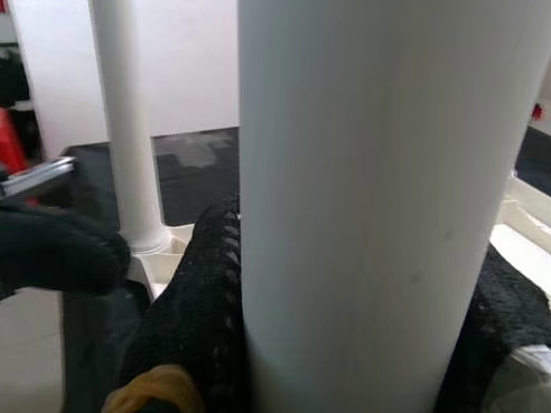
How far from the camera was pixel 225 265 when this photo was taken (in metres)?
0.066

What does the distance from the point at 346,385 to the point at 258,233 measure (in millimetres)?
23

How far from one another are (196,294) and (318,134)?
27mm

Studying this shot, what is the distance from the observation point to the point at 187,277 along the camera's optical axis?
6.5cm

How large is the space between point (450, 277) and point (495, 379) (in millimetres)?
15

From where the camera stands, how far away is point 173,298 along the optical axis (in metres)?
0.062

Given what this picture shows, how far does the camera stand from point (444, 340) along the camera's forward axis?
58 millimetres

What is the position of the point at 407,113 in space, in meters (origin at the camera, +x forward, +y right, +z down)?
(0.052, 0.015, -0.011)

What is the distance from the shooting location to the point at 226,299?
0.062 meters

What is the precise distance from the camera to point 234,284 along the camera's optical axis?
0.064m

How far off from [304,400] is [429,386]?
0.017m

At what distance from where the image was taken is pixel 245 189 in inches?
2.27

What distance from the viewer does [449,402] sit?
0.063 meters

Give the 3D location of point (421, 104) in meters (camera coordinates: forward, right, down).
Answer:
(0.052, 0.017, -0.012)
